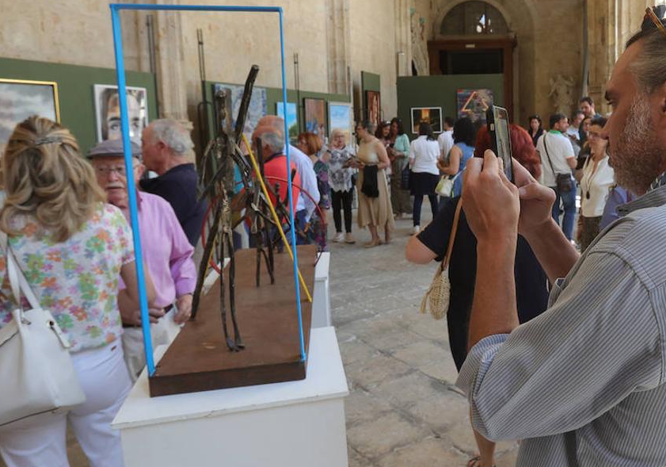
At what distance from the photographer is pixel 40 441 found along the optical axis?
204 centimetres

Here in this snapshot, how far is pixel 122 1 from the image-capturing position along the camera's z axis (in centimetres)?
600

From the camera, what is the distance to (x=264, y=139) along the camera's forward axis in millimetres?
4656

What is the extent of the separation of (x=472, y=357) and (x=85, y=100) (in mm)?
4871

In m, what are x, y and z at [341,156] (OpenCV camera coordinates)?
(0.12, -1.09, 8.45)

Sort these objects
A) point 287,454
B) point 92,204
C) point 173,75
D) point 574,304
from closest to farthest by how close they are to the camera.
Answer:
point 574,304 < point 287,454 < point 92,204 < point 173,75

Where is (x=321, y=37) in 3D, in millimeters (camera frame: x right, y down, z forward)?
(-214, -3764, 11473)

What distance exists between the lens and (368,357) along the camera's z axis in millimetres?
4498

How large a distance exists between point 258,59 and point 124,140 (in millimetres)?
7682

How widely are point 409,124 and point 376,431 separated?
14.6 metres

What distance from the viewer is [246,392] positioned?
175cm

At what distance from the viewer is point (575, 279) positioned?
97 centimetres

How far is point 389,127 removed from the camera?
37.8 feet

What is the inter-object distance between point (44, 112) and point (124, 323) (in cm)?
264

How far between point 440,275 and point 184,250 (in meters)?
1.25

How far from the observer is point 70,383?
6.28 ft

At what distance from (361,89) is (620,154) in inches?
481

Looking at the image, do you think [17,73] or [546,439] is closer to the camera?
[546,439]

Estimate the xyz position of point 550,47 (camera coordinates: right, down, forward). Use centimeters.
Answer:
(952, -815, 2610)

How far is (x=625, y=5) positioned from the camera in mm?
14390

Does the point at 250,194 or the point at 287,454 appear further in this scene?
the point at 250,194

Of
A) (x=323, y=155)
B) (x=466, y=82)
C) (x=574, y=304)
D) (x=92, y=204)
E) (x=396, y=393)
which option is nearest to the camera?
(x=574, y=304)

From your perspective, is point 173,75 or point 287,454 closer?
point 287,454
